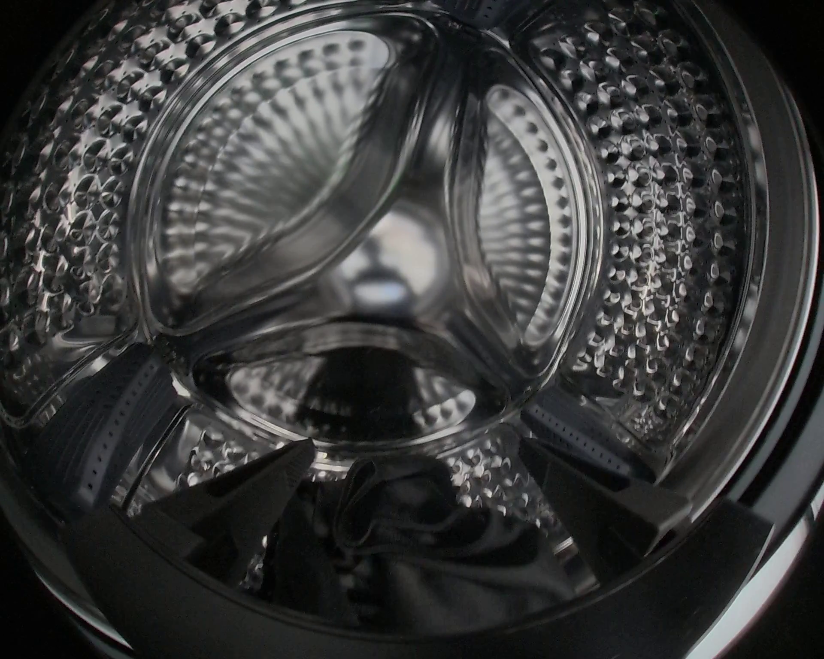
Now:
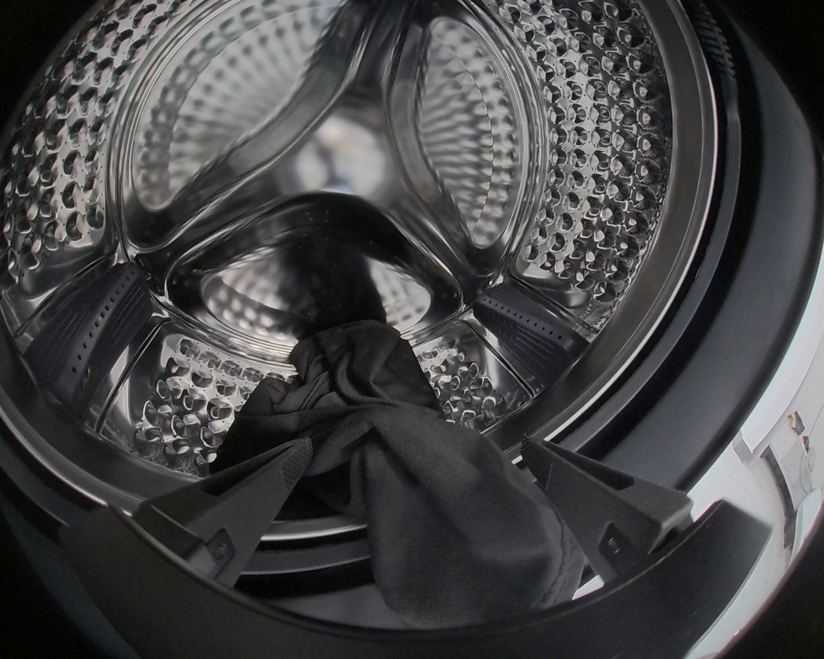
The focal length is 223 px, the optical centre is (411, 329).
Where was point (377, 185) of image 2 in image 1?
[429, 288]
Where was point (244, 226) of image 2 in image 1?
[281, 330]
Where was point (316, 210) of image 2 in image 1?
[360, 319]
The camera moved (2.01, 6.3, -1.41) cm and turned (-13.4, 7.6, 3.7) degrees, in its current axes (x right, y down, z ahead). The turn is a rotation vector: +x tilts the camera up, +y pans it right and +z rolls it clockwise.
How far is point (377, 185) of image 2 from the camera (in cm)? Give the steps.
In image 1: (429, 288)
Lens distortion: too large to triangulate
Estimated depth: about 18.3 cm
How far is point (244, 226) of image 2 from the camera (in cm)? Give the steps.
In image 1: (281, 330)
Lens distortion: too large to triangulate
Estimated depth: about 16.5 cm
